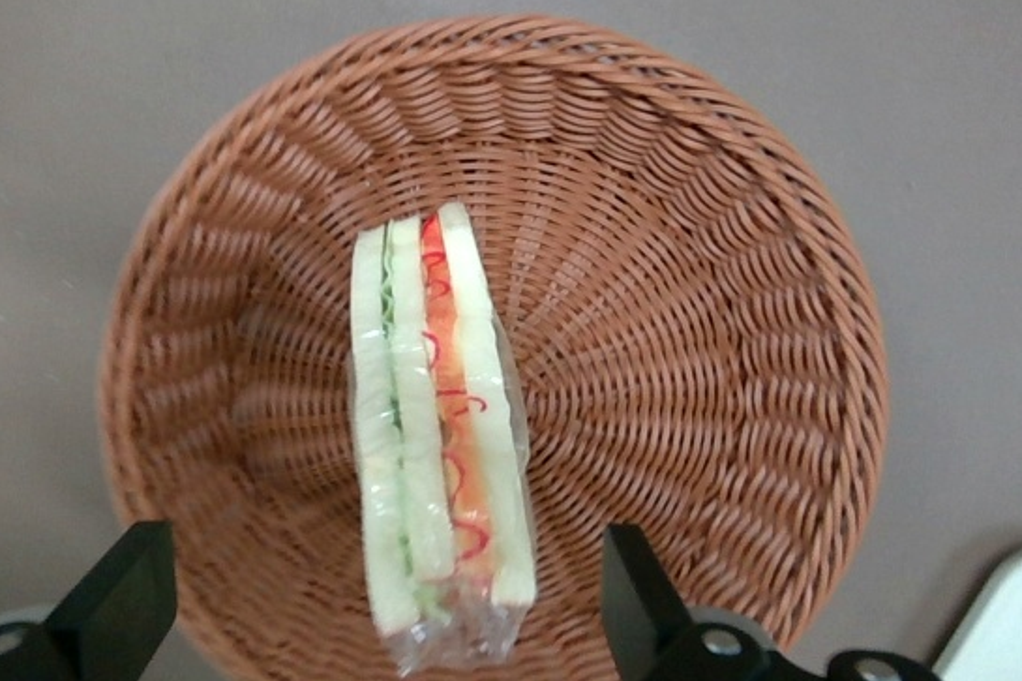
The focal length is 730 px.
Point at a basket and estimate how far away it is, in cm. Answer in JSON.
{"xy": [726, 331], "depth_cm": 30.5}
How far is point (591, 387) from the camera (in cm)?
30.9
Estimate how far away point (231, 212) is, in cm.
27.8
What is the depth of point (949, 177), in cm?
30.8
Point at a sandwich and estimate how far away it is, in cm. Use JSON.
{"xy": [434, 441], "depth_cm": 22.1}
